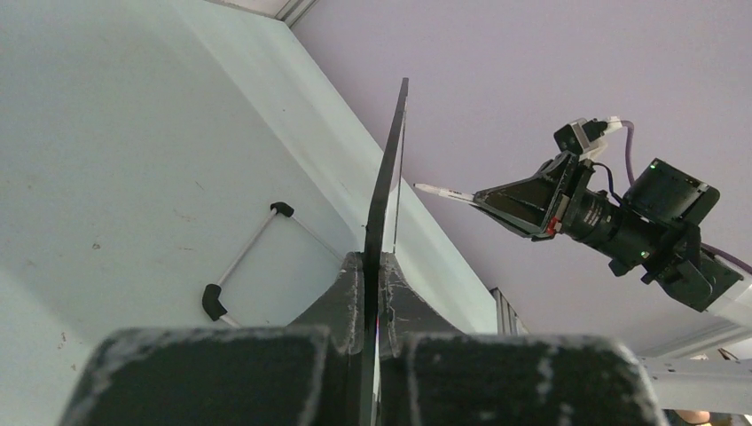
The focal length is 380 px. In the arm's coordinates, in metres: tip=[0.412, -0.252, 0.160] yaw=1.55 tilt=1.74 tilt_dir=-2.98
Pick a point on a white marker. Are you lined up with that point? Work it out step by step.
White marker: at (458, 195)
Going straight down, the gripper lands at: (162, 405)
Error right in the image ≈ 0.168 m
Error up in the image ≈ 0.265 m
Image right, in the arm's axes = (cos(yaw), sin(yaw)) = (cos(1.55), sin(1.55)) = (0.021, 1.000)
Image up, in the arm's axes = (-sin(yaw), cos(yaw)) = (-1.000, 0.021)
Move = error right * image right + error up * image up = 0.168 * (0.021, 1.000) + 0.265 * (-1.000, 0.021) = (-0.261, 0.174) m
Goal = tip + move = (0.412, -0.252) + (-0.261, 0.174) = (0.151, -0.078) m
Distance to move = sqrt((-0.261)^2 + 0.174^2) = 0.314 m
Lined up (within 0.02 m)? 0.314 >= 0.02, so no
